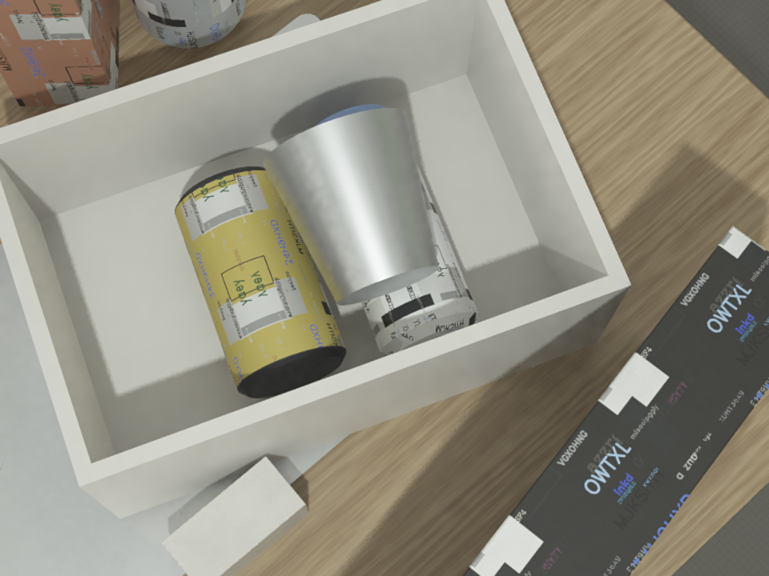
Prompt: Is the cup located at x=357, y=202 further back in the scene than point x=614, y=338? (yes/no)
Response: No

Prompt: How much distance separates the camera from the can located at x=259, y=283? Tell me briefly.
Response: Roughly 31.3 inches.

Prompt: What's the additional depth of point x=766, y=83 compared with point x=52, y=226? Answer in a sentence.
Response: Depth difference is 41.0 inches.

